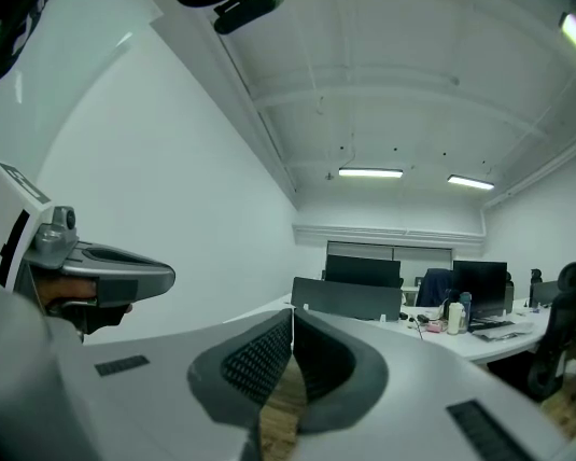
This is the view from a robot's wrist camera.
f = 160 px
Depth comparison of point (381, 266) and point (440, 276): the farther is point (440, 276).
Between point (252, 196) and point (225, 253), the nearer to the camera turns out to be point (225, 253).
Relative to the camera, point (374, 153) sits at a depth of 2.9 meters.
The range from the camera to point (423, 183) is 3.2 meters.
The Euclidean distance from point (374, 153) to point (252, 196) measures 2.6 meters.
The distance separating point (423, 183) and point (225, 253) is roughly 4.5 meters.
